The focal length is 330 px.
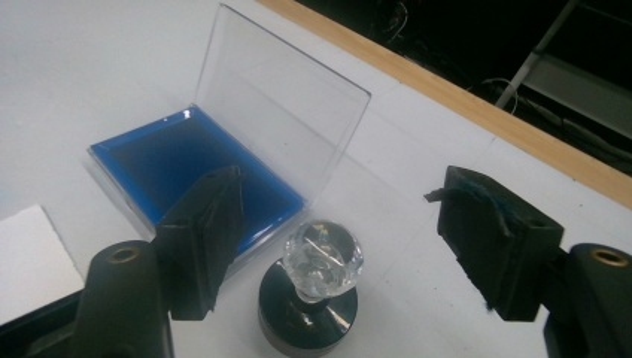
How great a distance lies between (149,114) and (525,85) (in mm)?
1660

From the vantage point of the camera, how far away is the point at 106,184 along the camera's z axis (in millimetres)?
224

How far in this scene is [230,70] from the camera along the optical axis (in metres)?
0.247

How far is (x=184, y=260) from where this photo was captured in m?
0.068

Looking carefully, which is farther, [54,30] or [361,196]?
[54,30]

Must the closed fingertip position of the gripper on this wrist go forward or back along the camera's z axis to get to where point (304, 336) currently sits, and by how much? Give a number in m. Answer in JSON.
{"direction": "forward", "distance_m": 0.047}

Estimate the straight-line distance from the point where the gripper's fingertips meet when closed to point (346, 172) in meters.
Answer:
0.158

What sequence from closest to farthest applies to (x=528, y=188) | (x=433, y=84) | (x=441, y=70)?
(x=528, y=188), (x=433, y=84), (x=441, y=70)

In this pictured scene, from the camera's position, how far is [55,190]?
21.4 centimetres

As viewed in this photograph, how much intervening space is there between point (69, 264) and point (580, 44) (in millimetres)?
1705

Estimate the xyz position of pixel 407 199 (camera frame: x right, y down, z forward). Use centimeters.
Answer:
(7.4, 1.6, 26.0)

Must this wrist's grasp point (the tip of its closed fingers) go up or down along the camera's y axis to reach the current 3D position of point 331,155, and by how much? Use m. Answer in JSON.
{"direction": "up", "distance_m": 0.022}

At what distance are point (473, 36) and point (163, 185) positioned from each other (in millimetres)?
1781

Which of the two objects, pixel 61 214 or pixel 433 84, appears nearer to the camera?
pixel 61 214

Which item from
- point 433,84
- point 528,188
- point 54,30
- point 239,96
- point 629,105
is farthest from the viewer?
point 629,105

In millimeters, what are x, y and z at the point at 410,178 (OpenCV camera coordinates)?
(81, 0, 277)

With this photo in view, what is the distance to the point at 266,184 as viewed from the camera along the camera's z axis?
0.746ft

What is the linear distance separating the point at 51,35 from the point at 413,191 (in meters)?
0.394

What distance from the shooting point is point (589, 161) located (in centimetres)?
36.8

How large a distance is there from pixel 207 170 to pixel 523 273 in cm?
20.1

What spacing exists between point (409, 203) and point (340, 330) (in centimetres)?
12.5

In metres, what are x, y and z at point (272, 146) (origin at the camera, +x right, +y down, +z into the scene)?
(-0.033, -0.024, 0.247)

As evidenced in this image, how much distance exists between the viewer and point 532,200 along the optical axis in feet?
0.928

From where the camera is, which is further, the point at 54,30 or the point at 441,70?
the point at 441,70

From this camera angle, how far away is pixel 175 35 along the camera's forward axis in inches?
14.72

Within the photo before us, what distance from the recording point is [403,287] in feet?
0.682

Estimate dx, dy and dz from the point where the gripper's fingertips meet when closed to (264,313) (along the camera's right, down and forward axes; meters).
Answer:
(-0.034, 0.061, 0.050)
